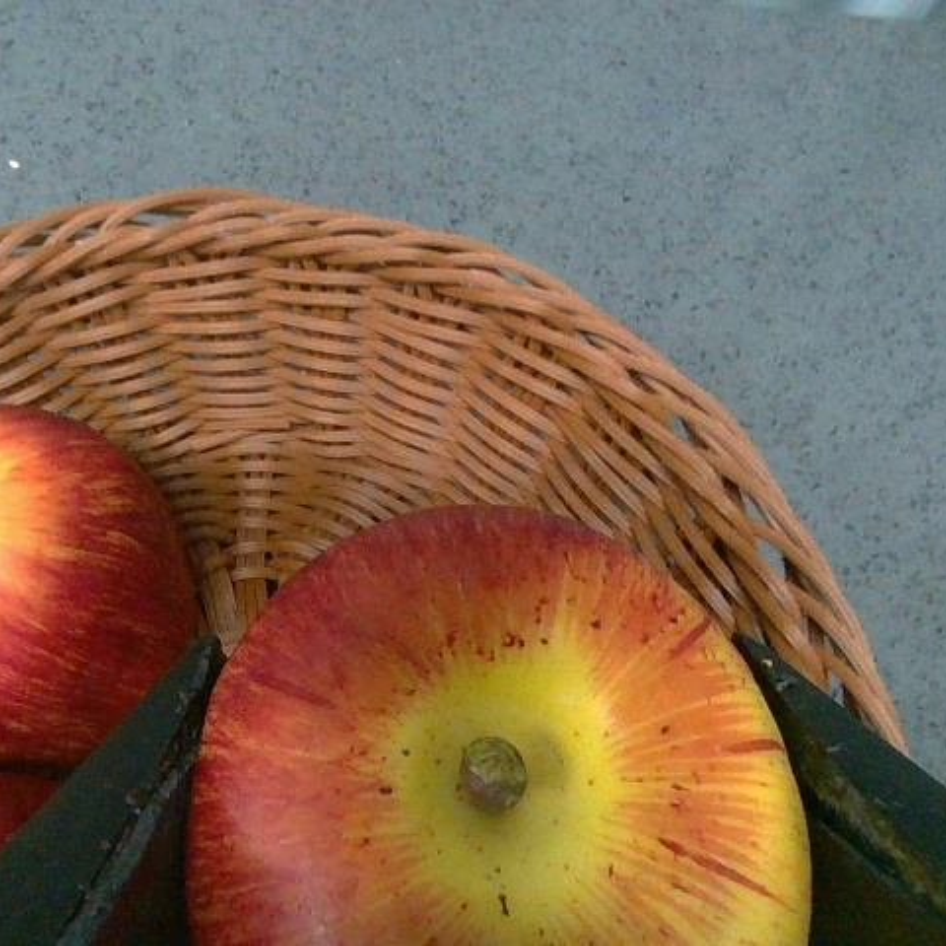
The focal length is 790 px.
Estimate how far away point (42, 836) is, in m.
0.065
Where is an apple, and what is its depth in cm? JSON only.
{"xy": [483, 730], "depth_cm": 7.5}
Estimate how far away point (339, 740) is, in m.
0.073
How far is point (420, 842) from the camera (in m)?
0.070
